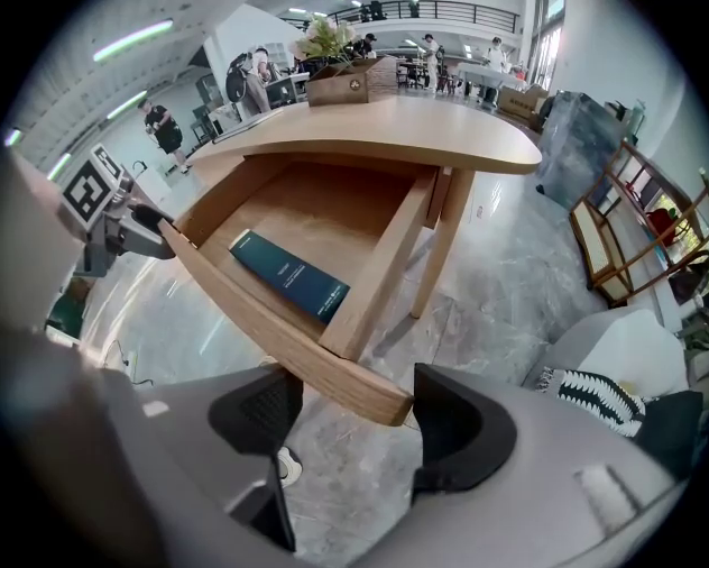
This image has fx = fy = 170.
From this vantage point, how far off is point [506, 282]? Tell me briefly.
Depth: 19.3 inches.
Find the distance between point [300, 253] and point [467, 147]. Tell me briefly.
My estimate is 7.4 inches.
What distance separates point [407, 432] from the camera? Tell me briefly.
Estimated at 13.3 inches.
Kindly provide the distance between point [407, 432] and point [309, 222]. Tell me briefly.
~20.2 inches
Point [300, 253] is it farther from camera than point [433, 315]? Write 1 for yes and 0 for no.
0
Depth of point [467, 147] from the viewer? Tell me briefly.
4.3 inches from the camera.
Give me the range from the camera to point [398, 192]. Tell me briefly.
7.0 inches or so.
